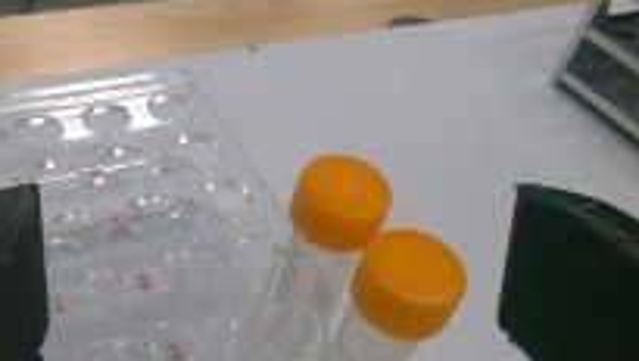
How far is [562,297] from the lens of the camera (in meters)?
0.094

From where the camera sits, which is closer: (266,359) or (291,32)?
(266,359)

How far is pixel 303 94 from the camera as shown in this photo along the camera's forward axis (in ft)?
1.270

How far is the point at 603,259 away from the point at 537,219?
0.52 inches

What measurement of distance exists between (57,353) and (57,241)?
3.8 centimetres

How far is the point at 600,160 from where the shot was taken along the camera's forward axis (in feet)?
1.306

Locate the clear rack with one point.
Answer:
(169, 312)

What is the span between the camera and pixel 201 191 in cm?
21.4

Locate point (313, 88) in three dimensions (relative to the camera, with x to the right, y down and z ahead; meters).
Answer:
(-0.005, -0.052, 0.393)

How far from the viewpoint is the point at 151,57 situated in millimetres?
419

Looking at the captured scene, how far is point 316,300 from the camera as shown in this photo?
16.2cm

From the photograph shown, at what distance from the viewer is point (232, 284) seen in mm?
190

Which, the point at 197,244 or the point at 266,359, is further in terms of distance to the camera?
the point at 197,244

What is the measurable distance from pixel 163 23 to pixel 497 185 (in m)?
0.240

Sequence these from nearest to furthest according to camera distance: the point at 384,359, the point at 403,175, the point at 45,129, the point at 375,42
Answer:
the point at 384,359 → the point at 45,129 → the point at 403,175 → the point at 375,42

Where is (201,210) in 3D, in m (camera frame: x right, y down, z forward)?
(-0.037, 0.009, 0.208)

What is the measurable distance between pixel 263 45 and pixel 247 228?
0.274 metres

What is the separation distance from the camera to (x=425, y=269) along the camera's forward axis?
0.452 feet
